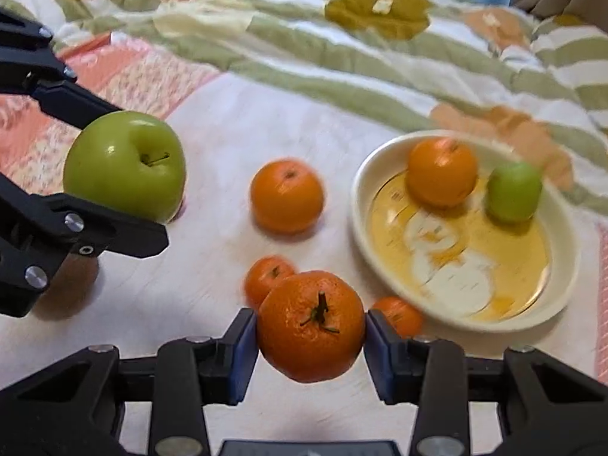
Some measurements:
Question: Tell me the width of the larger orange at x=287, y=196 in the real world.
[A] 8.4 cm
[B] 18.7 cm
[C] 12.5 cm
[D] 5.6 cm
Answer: D

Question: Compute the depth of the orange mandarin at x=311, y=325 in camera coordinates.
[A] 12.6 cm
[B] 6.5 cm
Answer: A

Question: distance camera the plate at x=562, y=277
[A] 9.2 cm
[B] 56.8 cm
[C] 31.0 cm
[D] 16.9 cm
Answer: C

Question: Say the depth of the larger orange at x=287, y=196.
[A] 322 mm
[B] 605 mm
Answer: A

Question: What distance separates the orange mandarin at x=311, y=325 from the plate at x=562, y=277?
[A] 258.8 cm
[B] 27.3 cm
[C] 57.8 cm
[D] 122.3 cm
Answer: B

